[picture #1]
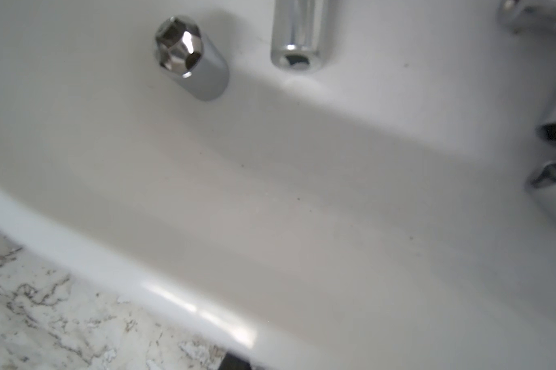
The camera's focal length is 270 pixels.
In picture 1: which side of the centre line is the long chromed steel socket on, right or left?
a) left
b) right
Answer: a) left
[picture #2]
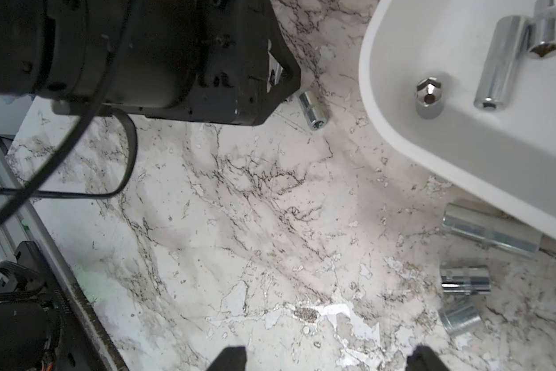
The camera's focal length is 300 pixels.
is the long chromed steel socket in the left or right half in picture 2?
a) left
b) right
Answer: b) right
